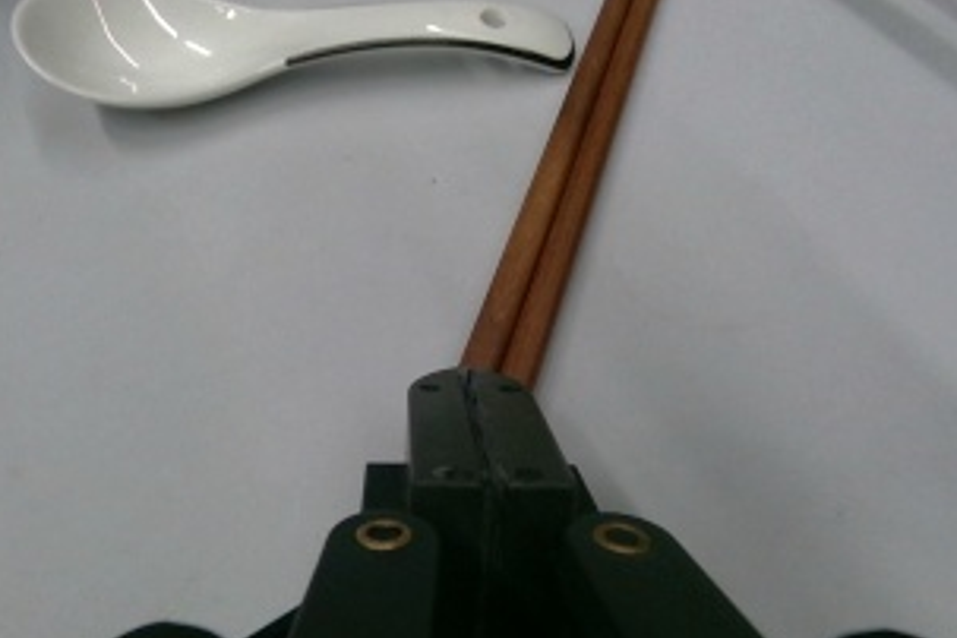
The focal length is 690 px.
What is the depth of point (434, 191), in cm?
15.5
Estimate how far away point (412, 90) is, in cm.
17.0
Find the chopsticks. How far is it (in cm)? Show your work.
Location: (563, 184)
Edge pixels: (534, 171), (594, 191)
Span in pixels = √((594 - 534)² + (191 - 171)²) = 63 px
True span ≈ 1.3 cm
Depth = focal length · true span / span in pixels = 690 · 1.3 / 63 = 14.2 cm
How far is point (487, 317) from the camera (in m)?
0.13
